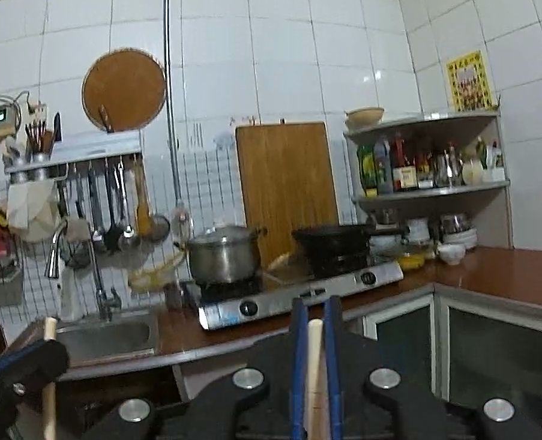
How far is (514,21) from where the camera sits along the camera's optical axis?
3.893 feet

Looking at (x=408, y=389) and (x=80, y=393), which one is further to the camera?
(x=80, y=393)

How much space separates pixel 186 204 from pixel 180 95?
0.473 m

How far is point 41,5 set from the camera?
1.261 m

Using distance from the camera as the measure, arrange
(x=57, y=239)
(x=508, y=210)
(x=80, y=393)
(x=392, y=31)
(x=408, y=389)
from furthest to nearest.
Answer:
(x=392, y=31) → (x=508, y=210) → (x=57, y=239) → (x=80, y=393) → (x=408, y=389)

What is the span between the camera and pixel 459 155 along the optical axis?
4.885 feet

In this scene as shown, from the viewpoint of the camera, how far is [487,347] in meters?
1.020

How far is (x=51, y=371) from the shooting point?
148 millimetres

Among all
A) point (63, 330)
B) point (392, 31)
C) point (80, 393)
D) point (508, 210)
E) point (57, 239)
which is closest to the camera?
point (80, 393)

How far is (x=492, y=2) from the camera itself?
1265 mm

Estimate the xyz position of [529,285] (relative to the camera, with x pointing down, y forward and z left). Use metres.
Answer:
(0.218, 0.958, -0.815)

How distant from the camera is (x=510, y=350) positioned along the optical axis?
919mm

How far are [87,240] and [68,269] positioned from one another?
0.218m

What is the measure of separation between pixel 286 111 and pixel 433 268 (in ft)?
3.145

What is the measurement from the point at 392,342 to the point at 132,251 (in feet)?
3.443

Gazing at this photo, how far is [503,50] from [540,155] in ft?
1.692

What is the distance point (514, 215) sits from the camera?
1.424 m

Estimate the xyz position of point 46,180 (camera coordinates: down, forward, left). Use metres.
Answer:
(-0.143, 1.221, 0.864)

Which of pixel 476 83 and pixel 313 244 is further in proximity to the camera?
pixel 476 83

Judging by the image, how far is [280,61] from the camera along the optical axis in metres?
1.644

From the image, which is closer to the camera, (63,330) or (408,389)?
(408,389)

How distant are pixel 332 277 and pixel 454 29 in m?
1.412

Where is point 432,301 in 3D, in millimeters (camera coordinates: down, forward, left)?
(296, 1216, -573)
